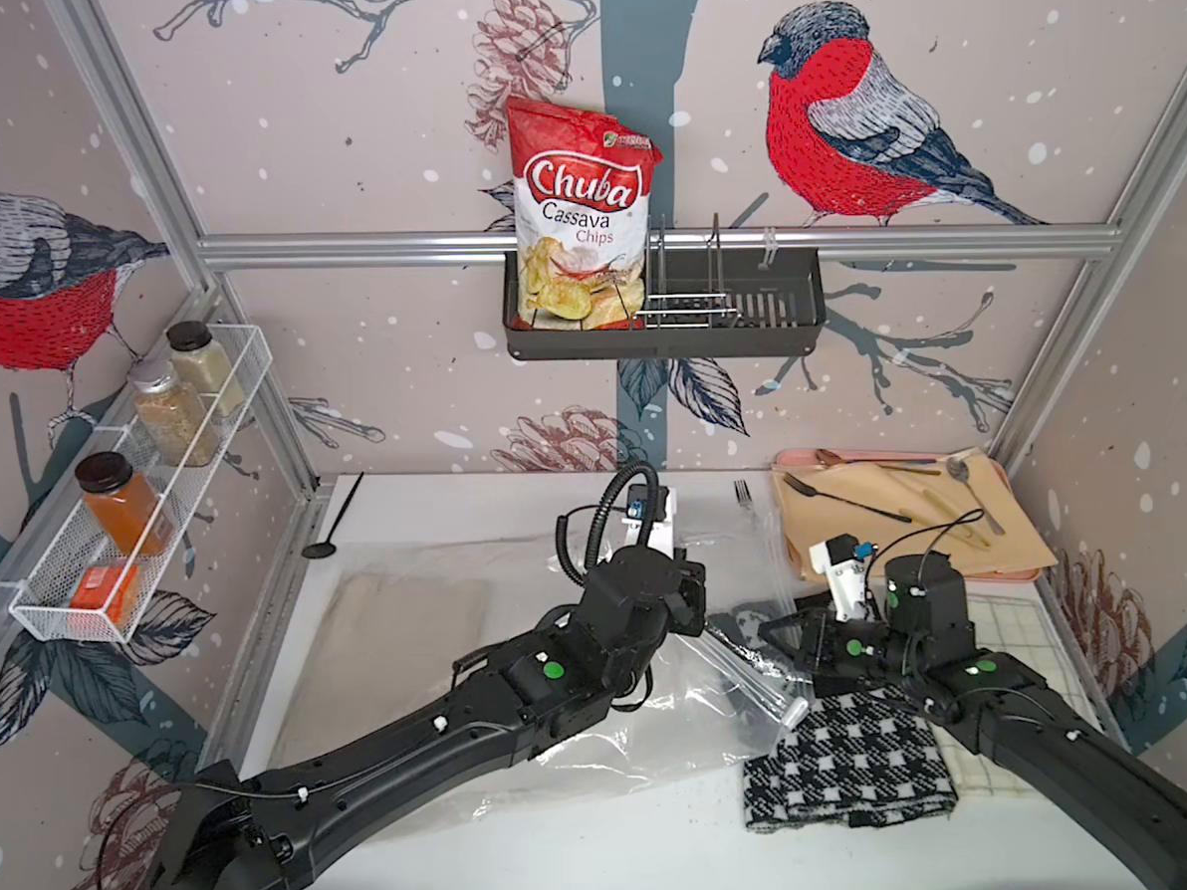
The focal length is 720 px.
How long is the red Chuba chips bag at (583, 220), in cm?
23.7
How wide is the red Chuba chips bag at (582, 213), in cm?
15.7
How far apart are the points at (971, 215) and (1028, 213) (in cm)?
7.3
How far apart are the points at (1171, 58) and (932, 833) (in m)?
0.917
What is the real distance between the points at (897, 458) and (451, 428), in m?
0.761
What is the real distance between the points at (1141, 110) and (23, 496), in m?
1.297
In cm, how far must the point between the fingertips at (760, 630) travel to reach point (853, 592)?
11.7
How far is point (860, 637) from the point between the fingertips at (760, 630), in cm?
13.0
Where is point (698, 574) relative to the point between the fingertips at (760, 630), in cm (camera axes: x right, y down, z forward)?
-9.0, -7.3, -17.1
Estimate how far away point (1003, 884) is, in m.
0.801
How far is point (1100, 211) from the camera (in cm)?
95.0
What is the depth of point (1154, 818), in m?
0.465
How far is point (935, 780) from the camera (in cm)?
83.8
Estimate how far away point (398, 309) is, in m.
1.045
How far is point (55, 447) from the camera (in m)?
0.746
